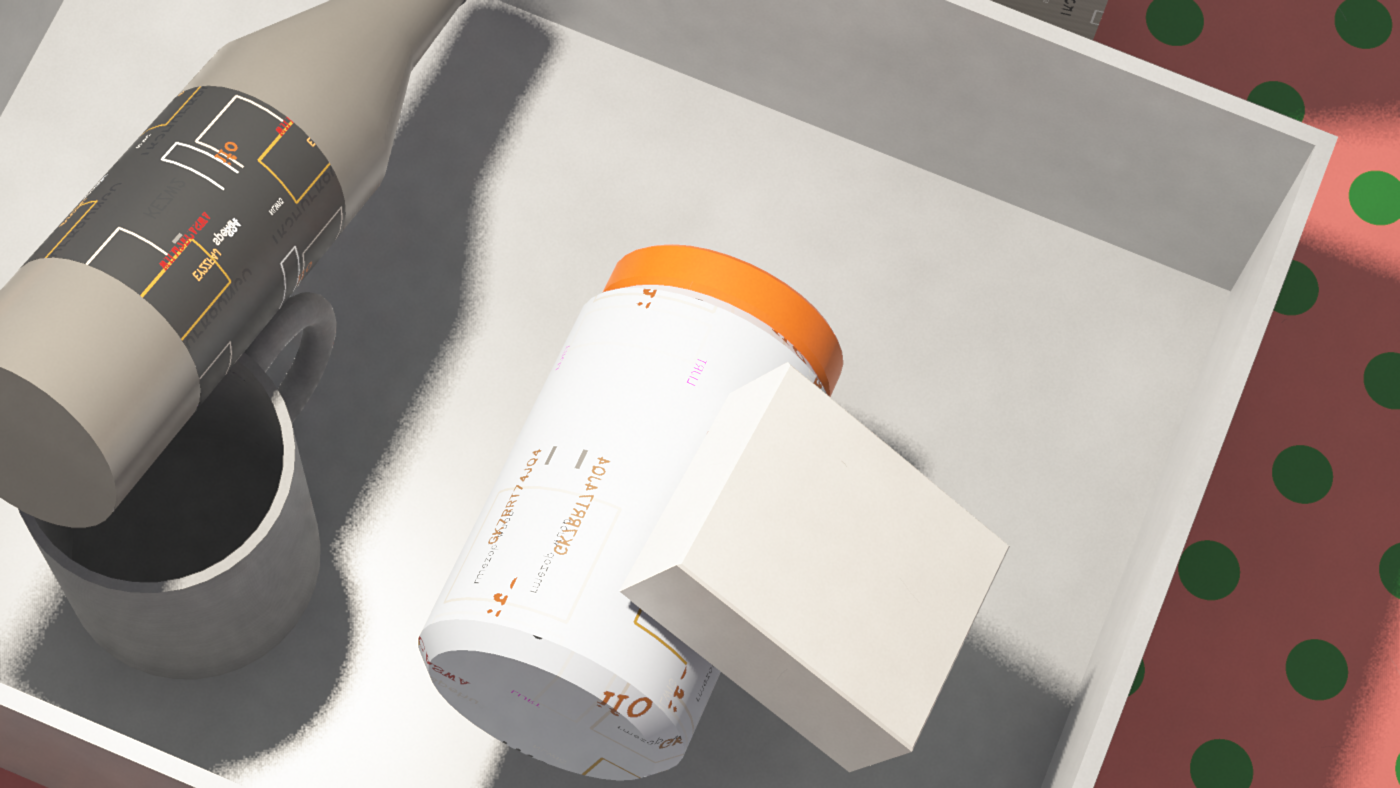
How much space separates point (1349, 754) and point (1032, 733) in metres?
0.099

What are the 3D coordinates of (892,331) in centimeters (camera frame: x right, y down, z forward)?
(6.2, -2.0, 97.8)

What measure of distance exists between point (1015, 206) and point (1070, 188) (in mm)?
32

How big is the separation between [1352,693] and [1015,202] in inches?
7.49

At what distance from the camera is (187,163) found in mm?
822

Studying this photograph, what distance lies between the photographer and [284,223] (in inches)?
32.70

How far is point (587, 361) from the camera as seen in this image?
86.3cm

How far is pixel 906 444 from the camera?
966 mm

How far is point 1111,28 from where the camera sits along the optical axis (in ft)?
3.349

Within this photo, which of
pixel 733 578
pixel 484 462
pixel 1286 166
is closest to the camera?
pixel 733 578

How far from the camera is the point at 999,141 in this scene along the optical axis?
957 mm

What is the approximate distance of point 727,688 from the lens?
0.937 meters

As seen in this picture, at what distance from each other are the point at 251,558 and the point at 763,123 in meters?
0.250

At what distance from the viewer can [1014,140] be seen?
952 mm

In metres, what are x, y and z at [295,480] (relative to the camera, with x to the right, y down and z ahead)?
(-0.114, 0.024, 0.858)

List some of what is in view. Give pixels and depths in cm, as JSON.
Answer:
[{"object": "mug", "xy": [209, 523], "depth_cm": 94.3}]

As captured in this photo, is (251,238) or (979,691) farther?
(979,691)

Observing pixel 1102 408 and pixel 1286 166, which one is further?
pixel 1102 408
